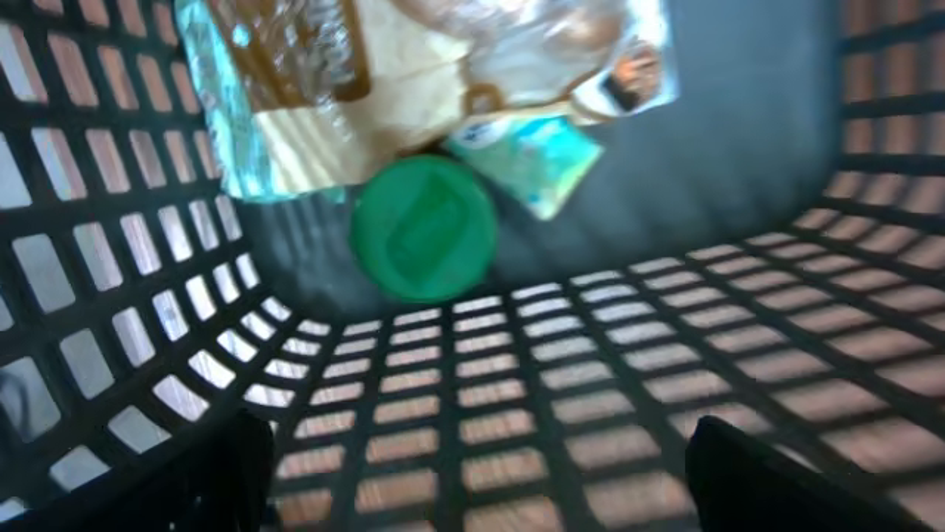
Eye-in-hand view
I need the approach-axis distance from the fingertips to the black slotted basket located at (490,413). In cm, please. 7.1 cm
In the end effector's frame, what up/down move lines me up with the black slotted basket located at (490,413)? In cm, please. down by 6.0 cm
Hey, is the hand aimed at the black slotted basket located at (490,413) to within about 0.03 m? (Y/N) N
